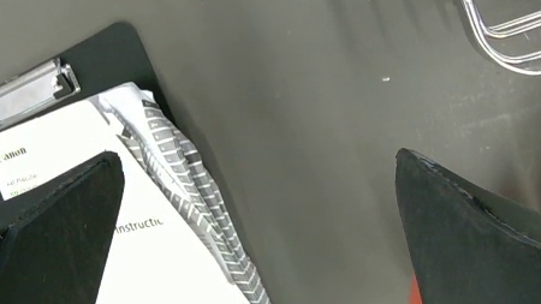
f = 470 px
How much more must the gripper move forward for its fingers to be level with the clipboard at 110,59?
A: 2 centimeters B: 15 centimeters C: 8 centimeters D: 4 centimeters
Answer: B
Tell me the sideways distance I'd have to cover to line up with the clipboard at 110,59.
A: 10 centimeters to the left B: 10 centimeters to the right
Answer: A
